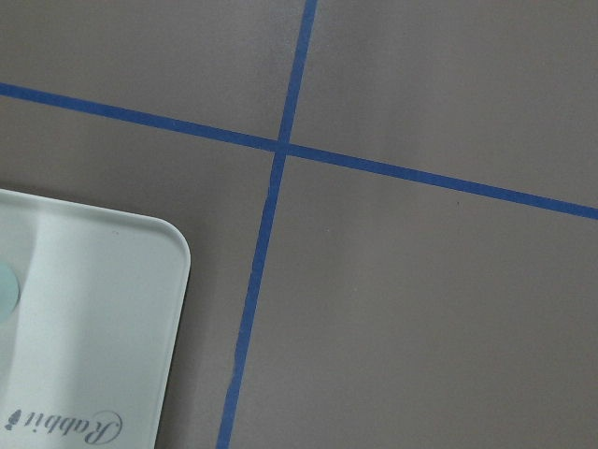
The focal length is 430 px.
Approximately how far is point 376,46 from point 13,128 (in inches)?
12.42

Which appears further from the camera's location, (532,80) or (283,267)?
(532,80)

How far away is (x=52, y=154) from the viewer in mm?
355

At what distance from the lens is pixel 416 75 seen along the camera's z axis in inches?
15.27

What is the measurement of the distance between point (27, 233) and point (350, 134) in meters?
0.281

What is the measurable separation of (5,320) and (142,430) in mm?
141

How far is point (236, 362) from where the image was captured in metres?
0.362

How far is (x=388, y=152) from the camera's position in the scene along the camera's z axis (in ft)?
1.255

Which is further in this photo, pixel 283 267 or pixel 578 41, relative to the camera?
pixel 578 41

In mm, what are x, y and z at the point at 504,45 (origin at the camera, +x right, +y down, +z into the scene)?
(189, -164, 397)

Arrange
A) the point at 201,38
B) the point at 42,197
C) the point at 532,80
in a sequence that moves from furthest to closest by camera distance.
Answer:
the point at 532,80 > the point at 201,38 > the point at 42,197

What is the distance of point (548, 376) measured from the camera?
388 millimetres

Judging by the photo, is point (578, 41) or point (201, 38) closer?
point (201, 38)

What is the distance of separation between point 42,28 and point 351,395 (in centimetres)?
40.5

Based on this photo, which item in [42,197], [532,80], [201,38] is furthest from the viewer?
[532,80]

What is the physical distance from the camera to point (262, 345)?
36.5 centimetres

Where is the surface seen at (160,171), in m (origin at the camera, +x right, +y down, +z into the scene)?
(-0.117, -0.043, 0.363)

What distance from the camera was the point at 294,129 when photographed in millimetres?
375

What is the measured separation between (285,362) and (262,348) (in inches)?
0.92

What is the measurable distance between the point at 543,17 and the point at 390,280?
28.6 centimetres

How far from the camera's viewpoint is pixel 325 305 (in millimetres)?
372

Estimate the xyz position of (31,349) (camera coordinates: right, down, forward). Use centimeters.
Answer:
(-21.5, 10.1, 34.5)

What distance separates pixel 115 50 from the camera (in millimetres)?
363
